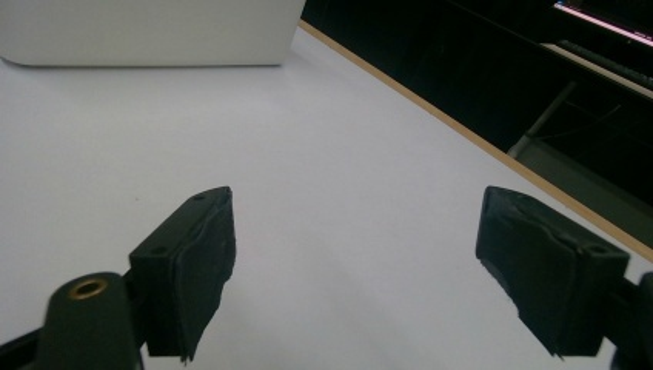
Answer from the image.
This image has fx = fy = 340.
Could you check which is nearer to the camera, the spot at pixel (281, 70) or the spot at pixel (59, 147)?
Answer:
The spot at pixel (59, 147)
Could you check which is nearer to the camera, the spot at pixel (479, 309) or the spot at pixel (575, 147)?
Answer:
The spot at pixel (479, 309)
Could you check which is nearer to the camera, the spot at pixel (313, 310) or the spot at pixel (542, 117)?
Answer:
The spot at pixel (313, 310)
